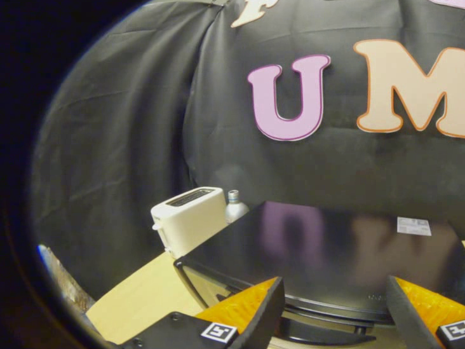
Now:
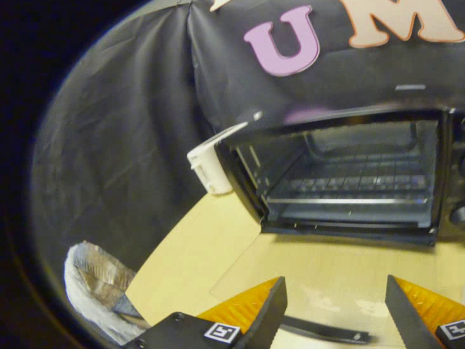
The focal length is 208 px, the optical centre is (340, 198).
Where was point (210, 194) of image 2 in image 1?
[170, 258]
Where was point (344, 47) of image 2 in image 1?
[349, 126]
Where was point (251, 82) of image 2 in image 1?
[239, 135]
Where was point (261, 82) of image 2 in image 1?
[250, 138]
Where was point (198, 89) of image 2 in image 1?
[187, 122]
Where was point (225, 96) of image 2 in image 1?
[209, 141]
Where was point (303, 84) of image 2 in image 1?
[293, 157]
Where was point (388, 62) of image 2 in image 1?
[391, 155]
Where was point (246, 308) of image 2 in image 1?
on the gripper
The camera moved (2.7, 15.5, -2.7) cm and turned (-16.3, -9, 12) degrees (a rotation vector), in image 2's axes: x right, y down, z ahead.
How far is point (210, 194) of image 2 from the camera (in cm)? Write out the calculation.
In image 1: (170, 258)
Lens distortion: too large to triangulate
Estimated depth ≈ 55.4 cm
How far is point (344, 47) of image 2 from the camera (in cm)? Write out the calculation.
In image 1: (349, 126)
Lens distortion: too large to triangulate
Estimated depth ≈ 48.4 cm
